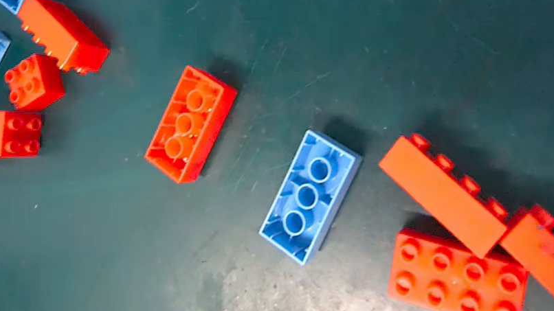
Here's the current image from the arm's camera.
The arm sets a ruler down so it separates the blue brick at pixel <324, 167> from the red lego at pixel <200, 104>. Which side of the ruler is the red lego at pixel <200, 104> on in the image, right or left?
left
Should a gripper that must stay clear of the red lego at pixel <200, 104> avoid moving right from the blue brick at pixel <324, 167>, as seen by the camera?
no
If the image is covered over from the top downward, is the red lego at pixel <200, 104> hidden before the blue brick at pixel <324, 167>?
yes
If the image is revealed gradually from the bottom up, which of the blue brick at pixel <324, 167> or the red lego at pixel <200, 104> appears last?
the red lego
